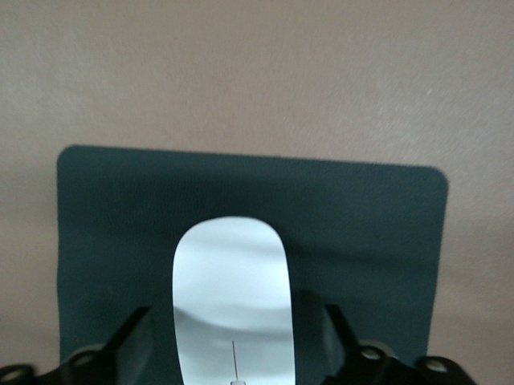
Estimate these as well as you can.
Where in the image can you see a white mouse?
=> (233, 297)
